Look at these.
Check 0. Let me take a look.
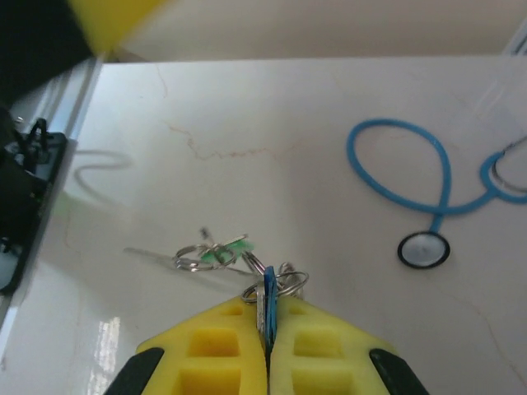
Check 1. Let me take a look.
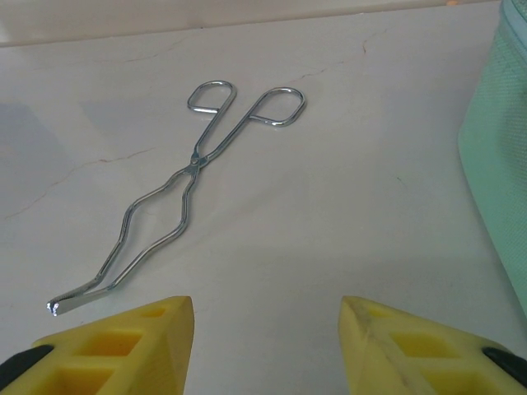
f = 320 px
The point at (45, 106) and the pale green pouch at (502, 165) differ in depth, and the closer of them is the pale green pouch at (502, 165).
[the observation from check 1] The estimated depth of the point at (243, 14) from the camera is 416 mm.
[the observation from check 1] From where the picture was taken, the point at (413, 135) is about 222 mm away.
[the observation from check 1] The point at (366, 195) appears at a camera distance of 197 mm.
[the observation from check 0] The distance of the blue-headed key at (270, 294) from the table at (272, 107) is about 389 mm.
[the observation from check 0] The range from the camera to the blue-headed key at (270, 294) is 81 mm.
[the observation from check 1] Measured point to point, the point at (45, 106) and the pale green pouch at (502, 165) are 404 mm apart.
